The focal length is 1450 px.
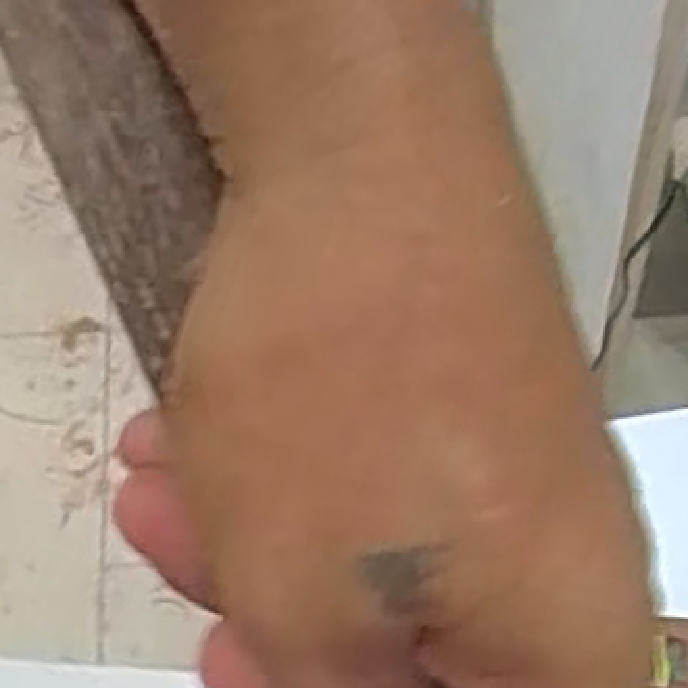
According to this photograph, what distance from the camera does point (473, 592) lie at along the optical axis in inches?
7.95

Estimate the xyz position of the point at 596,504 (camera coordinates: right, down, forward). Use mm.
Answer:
(37, 23, 210)

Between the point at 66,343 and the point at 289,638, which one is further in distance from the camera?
the point at 66,343

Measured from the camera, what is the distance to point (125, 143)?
253 mm

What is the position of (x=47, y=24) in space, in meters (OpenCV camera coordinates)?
(-0.051, -0.056, 0.257)

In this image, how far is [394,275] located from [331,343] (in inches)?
0.49

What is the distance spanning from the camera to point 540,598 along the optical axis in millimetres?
204

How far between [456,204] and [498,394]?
0.027 metres

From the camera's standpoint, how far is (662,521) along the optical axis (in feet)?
1.923

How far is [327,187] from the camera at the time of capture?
20.0 cm

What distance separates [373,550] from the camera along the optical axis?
0.201 meters

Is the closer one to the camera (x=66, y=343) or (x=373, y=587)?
(x=373, y=587)

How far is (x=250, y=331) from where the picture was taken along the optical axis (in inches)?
8.05

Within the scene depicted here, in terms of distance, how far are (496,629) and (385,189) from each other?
0.209 ft

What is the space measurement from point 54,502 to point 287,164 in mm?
1451

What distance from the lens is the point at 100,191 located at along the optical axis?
0.258 metres

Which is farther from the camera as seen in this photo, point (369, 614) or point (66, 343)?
point (66, 343)

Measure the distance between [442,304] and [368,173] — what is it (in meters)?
0.021

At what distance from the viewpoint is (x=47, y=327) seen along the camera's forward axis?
175.6 cm

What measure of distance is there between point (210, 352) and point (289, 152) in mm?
30

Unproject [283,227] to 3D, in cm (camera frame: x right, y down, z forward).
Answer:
(-0.8, -1.6, 20.3)
